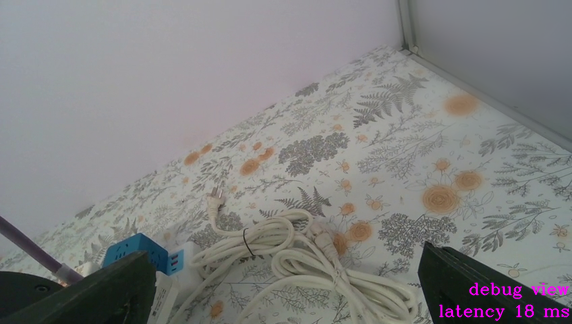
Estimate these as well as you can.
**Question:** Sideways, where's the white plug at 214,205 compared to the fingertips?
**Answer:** Roughly 134 mm to the left for the white plug at 214,205.

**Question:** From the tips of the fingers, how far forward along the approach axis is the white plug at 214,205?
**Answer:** 338 mm ahead.

